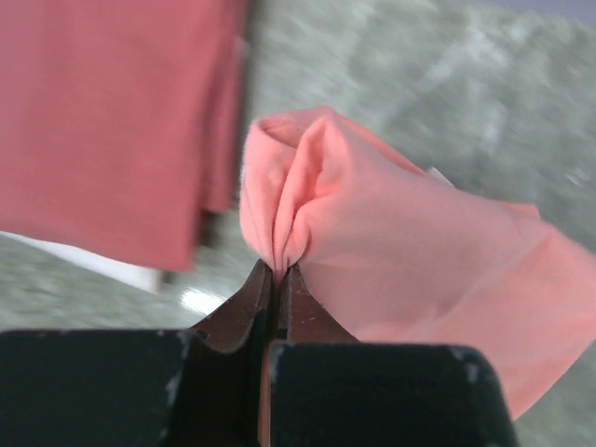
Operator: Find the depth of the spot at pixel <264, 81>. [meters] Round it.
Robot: About 0.25m from the camera.
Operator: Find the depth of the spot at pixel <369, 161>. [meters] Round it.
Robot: About 0.15m from the camera.
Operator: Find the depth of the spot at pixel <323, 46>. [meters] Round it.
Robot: About 0.25m from the camera.
